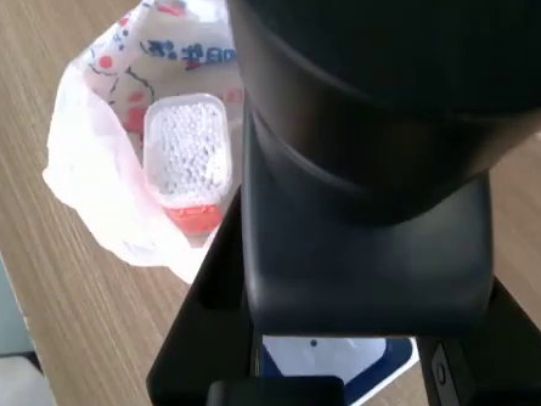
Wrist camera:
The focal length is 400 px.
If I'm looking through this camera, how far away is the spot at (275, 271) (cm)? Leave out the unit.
6.7

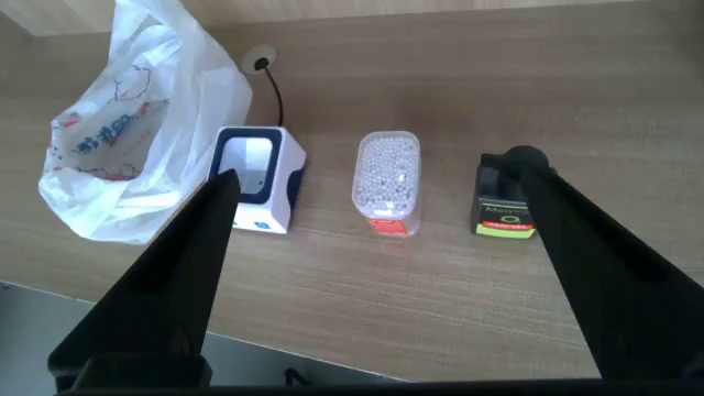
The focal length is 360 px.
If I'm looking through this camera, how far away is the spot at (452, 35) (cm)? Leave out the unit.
51.0

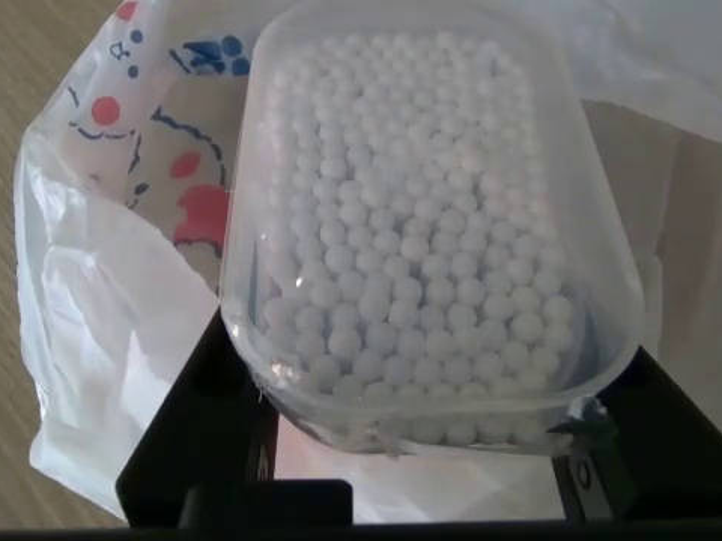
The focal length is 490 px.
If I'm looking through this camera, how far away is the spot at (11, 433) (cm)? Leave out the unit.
21.4

